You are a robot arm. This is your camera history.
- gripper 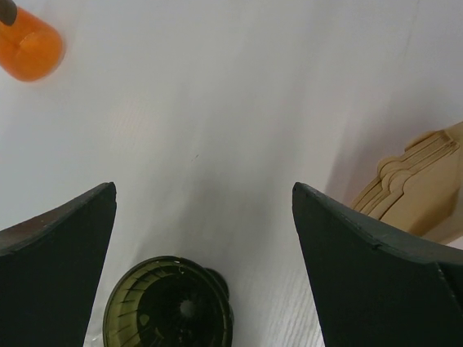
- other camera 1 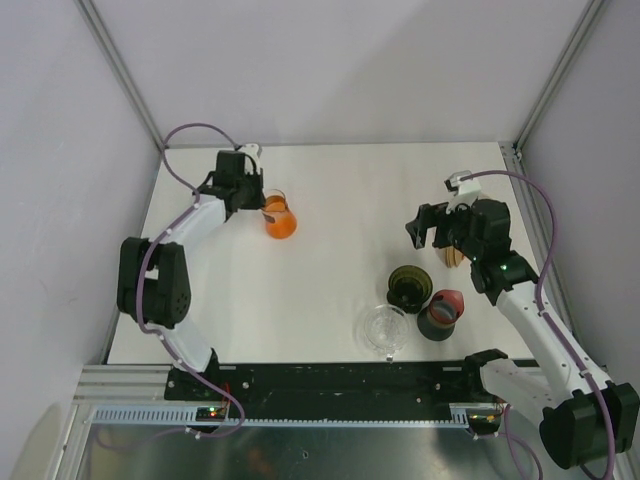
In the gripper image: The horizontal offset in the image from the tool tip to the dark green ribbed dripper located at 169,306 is 3.5 cm left.
